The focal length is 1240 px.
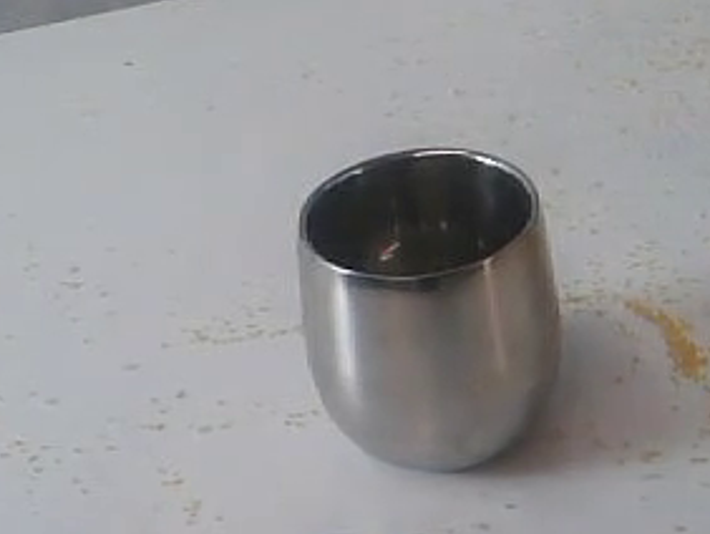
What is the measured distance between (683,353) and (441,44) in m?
0.255

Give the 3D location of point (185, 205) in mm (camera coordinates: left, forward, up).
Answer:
(69, 500, 25)

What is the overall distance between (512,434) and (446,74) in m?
0.262

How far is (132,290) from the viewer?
45.4 centimetres

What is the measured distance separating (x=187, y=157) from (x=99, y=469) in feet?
0.627

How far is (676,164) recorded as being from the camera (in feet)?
1.569

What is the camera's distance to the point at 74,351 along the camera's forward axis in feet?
1.404

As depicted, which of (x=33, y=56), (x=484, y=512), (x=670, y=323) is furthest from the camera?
(x=33, y=56)

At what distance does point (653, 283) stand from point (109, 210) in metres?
0.221

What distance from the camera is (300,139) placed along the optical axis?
1.747 feet

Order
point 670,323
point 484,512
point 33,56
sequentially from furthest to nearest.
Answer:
1. point 33,56
2. point 670,323
3. point 484,512

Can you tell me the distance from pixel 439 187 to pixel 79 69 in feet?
1.041

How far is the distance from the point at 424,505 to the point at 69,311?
17.0 centimetres

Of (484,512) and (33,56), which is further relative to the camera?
(33,56)

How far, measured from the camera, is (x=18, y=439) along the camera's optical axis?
39.2 cm

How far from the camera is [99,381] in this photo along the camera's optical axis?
1.348 ft

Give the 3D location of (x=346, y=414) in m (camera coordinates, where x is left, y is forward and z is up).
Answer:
(0.002, 0.341, -0.041)

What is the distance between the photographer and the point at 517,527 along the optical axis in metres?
0.331

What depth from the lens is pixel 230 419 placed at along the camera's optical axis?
0.385m

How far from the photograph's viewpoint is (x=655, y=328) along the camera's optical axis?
1.299 ft

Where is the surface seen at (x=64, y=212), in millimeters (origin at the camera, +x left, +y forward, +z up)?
(119, 508, 22)

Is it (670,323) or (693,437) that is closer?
(693,437)
